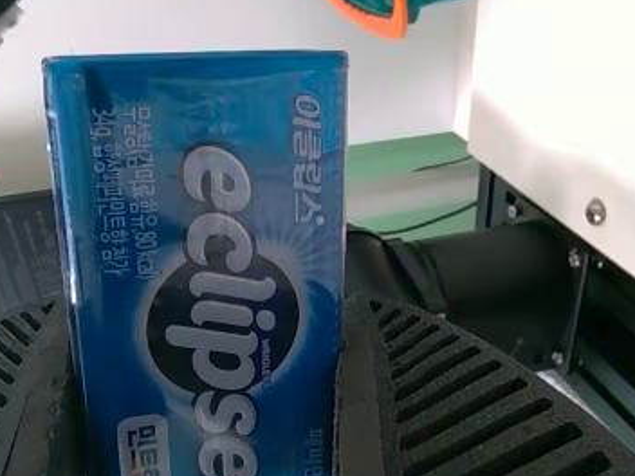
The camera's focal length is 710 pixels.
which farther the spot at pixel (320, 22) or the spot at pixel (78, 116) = the spot at pixel (320, 22)
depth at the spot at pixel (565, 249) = 432 millimeters
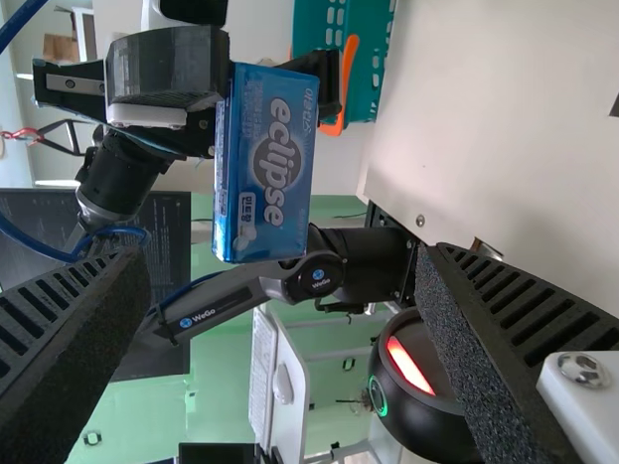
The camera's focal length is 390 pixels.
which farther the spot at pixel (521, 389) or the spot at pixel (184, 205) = the spot at pixel (184, 205)
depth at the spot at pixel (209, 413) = 1556 millimeters
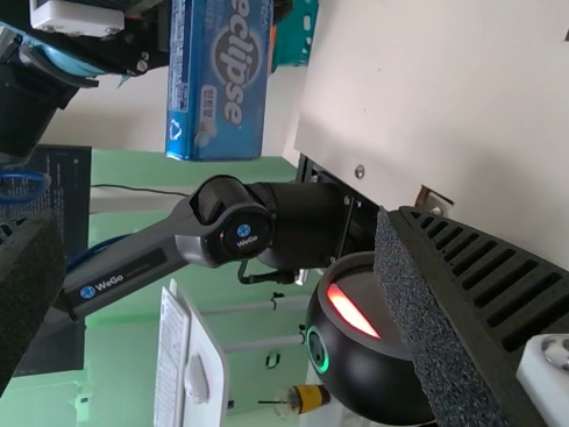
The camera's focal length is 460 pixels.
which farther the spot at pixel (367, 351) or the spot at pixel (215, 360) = the spot at pixel (215, 360)
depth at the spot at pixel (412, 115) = 397 millimeters
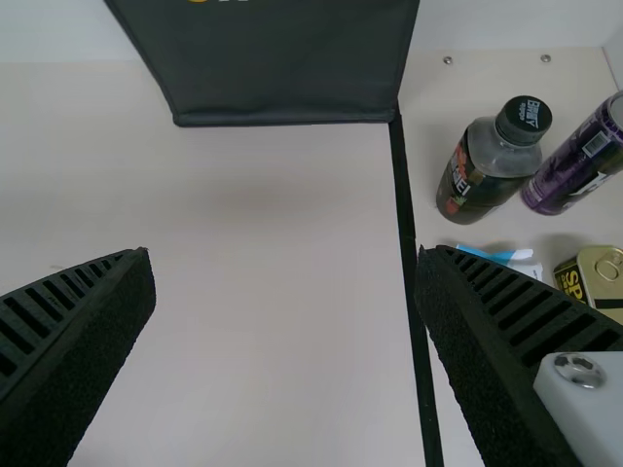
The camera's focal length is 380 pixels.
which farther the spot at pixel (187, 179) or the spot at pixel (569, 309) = the spot at pixel (187, 179)
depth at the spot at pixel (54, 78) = 561 millimeters
